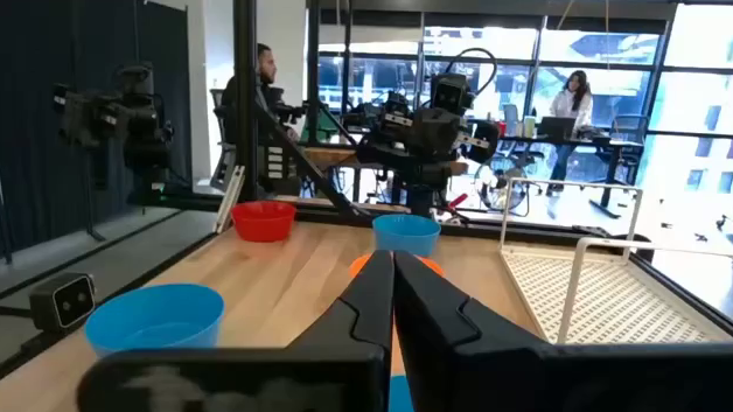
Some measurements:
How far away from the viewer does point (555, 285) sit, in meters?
Looks like 0.561 m.

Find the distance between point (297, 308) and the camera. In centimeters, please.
Roughly 46.8 cm from the viewpoint.

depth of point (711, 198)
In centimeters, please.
About 420.3 cm.

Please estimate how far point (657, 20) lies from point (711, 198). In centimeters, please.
It's about 204.0 cm.

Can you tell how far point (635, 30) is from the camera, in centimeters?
It's roughly 407.1 cm from the lens.

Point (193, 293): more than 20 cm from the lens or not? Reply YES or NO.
YES

